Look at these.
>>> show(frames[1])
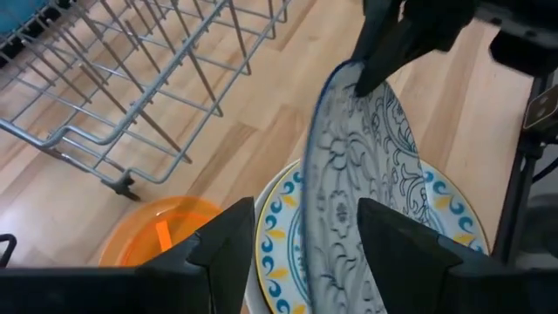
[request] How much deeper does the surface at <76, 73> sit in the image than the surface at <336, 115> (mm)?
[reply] 260
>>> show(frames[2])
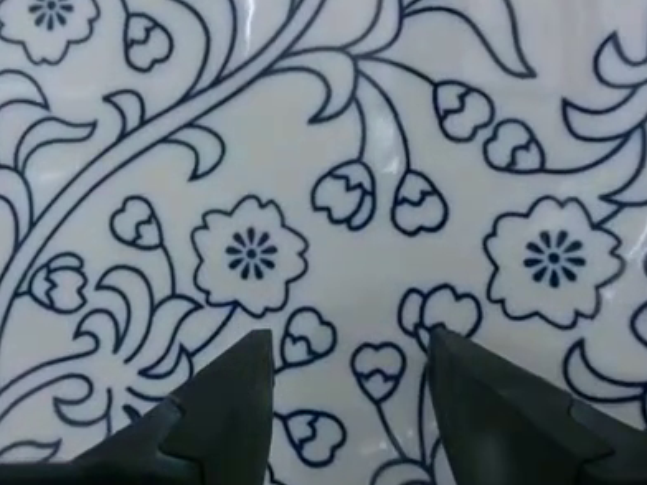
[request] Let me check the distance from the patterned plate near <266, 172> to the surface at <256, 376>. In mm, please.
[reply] 46
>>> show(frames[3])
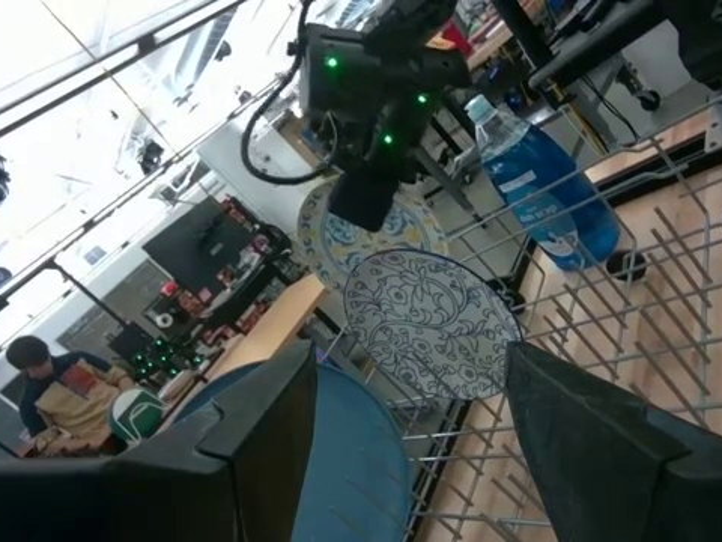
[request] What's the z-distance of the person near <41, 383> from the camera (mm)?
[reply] 2904
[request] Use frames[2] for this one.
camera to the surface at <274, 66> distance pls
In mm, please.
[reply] 114
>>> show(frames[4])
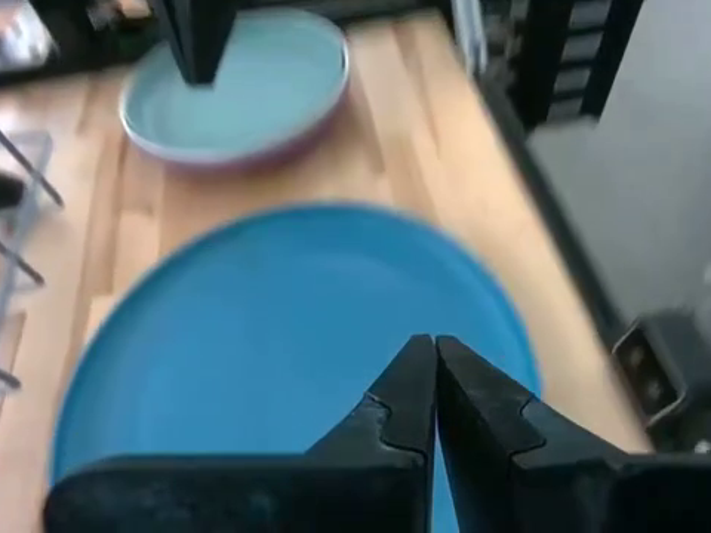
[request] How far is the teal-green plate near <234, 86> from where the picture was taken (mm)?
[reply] 439
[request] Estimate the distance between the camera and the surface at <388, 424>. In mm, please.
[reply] 65
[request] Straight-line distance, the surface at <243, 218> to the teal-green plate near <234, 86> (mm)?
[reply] 161
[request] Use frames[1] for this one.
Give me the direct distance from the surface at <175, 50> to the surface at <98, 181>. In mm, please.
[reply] 220
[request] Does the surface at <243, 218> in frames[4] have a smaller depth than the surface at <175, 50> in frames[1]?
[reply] Yep.
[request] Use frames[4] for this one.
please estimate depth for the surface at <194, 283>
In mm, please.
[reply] 332
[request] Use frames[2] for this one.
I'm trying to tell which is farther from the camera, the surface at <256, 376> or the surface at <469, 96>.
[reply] surface at <469, 96>
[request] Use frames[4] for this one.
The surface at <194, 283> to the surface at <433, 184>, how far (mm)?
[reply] 185
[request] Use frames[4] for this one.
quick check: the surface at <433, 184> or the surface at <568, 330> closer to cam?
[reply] surface at <568, 330>
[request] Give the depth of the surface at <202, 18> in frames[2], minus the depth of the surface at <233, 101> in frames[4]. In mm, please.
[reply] -312
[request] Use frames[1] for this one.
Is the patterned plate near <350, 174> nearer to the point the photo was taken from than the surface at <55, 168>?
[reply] Yep.
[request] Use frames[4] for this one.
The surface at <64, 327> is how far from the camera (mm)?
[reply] 327
